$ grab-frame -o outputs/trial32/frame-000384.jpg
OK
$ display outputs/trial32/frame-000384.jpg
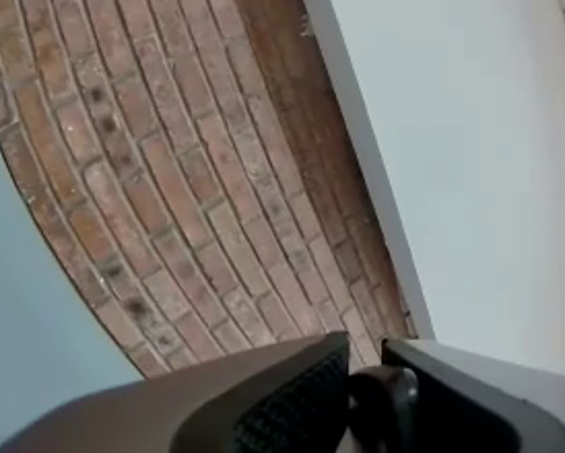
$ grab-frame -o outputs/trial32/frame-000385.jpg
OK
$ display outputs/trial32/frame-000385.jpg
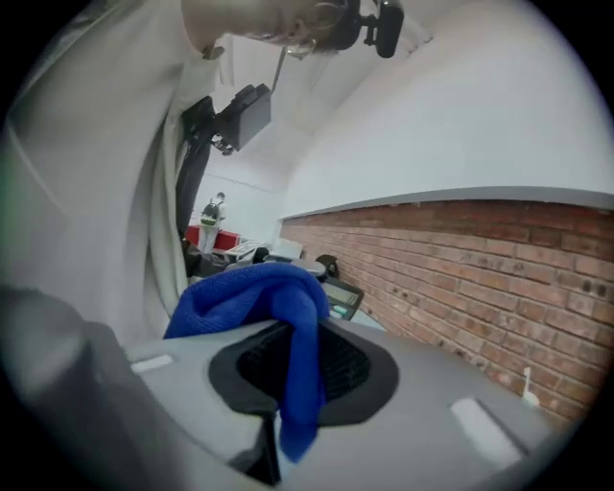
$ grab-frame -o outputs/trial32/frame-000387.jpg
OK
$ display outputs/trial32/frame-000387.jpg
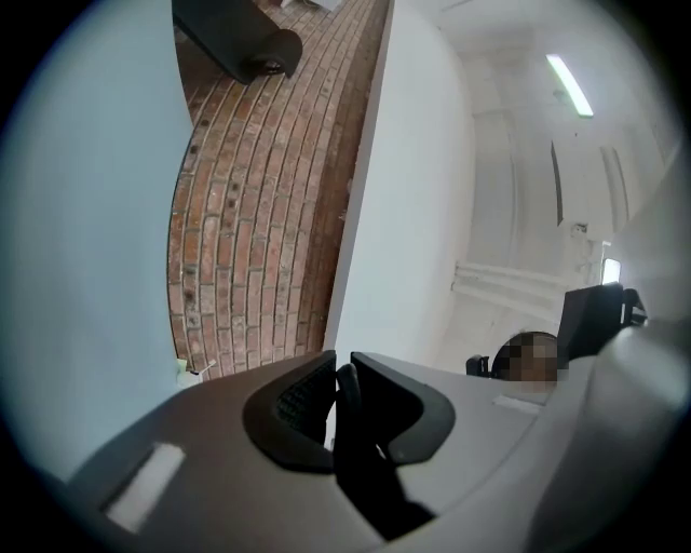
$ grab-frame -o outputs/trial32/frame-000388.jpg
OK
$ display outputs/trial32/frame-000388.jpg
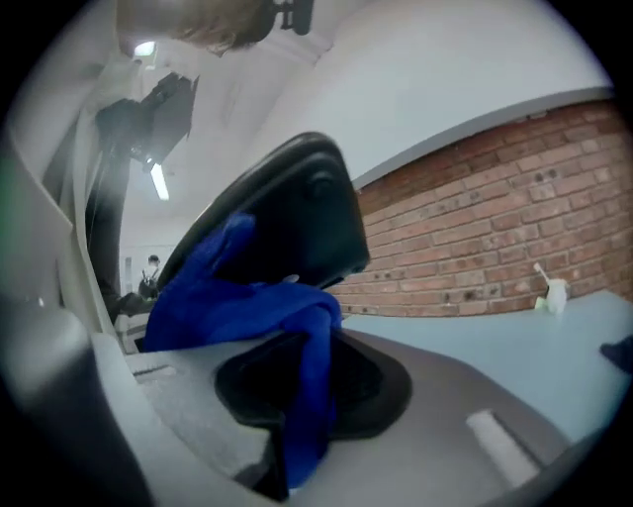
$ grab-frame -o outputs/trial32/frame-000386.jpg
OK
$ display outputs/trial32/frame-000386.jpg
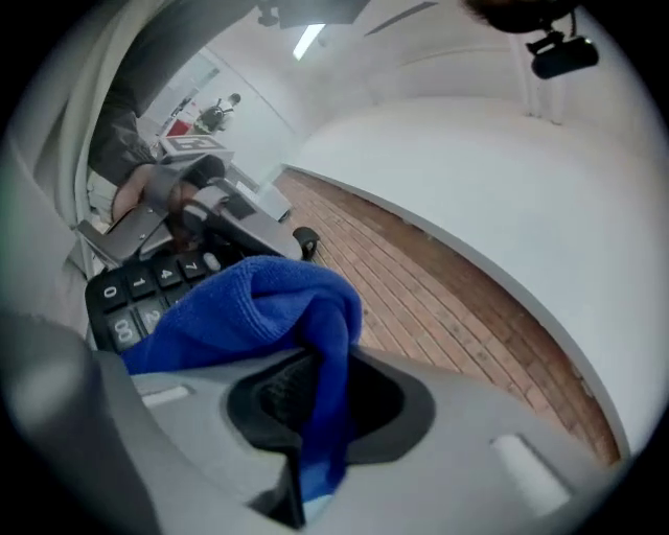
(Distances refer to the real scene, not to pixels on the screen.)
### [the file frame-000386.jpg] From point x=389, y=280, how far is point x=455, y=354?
16 in

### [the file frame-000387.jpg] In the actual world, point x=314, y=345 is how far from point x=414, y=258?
30 in

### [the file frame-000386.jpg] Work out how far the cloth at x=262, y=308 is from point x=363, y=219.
40 in

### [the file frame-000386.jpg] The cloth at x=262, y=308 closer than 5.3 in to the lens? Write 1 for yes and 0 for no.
1

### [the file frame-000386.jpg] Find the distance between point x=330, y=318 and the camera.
4 in

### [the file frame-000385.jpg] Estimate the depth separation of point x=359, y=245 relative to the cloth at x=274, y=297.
37 in

